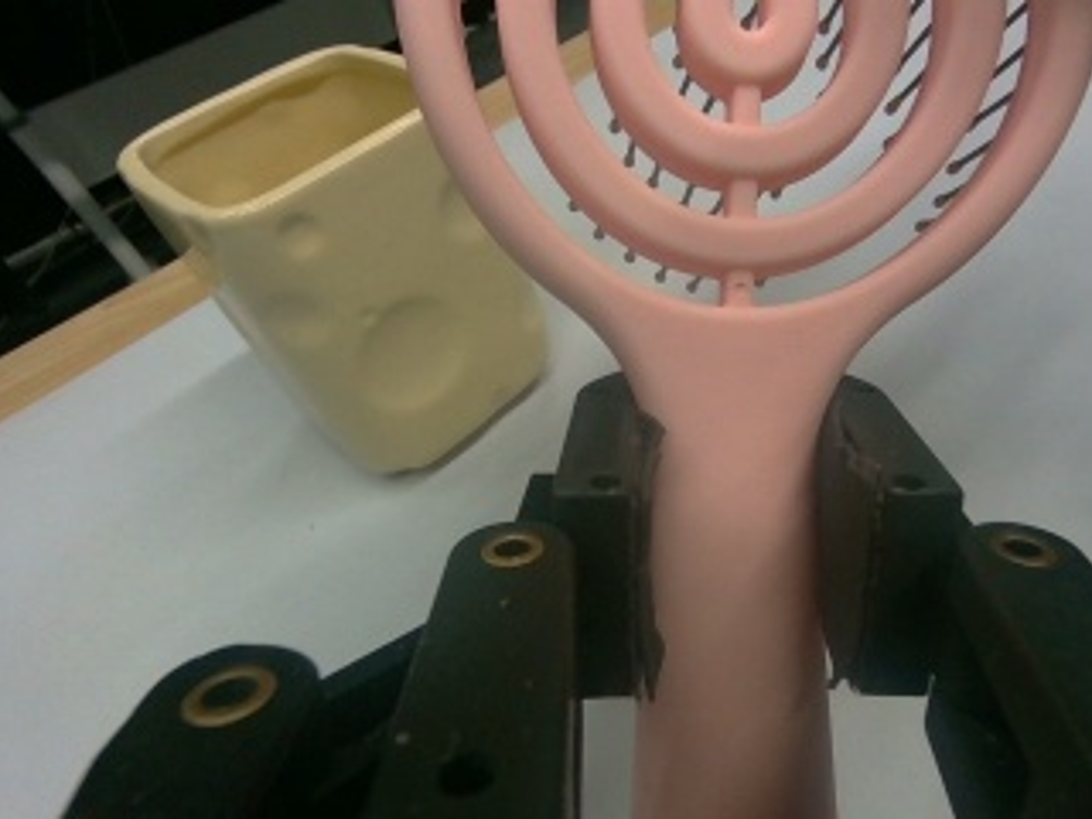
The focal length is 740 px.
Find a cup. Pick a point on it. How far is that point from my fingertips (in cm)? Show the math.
Where the fingertips would meet: at (718, 459), depth ≈ 11.4 cm
Cup: at (349, 271), depth ≈ 19.9 cm
Forward = object depth − fingertip depth = 19.9 − 11.4 = 8.5 cm
Right of the fingertips ≈ -9.2 cm
Down from the fingertips ≈ -4.5 cm
Distance = √(forward² + right² + down²) = √(8.5² + (-9.2)² + (-4.5)²) = 13.3 cm
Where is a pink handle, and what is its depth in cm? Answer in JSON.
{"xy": [735, 513], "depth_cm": 7.8}
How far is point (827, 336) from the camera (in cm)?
7.8
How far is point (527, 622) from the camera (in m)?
0.056
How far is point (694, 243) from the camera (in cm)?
7.6
